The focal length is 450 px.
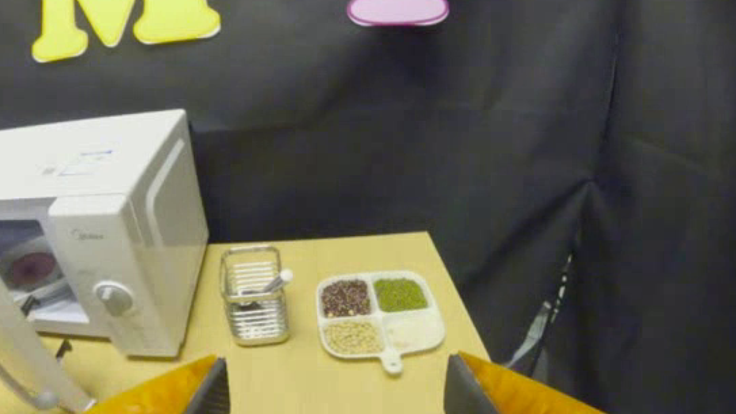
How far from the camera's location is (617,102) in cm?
76.1

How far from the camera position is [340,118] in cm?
77.2

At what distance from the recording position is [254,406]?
431mm

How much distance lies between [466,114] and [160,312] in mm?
648

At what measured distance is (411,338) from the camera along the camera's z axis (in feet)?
1.710

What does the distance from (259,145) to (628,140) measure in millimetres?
722

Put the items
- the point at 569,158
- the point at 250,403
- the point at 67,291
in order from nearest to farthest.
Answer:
the point at 250,403, the point at 67,291, the point at 569,158

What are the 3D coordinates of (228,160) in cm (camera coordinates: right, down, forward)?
(-25.9, -9.7, 77.8)

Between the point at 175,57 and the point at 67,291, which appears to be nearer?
the point at 67,291

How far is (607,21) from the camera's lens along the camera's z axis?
70.3cm

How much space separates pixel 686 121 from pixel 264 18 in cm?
76.7

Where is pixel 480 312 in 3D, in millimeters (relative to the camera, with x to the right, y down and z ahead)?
(292, 306, 1064)

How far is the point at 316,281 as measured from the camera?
0.645 metres

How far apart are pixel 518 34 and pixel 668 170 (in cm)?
40.3

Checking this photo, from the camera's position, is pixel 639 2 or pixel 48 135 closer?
pixel 48 135

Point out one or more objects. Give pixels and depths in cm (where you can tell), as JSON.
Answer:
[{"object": "microwave", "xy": [128, 227], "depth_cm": 37.2}, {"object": "wire basket", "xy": [254, 295]}]

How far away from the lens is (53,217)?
341 millimetres

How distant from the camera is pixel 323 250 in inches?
28.59
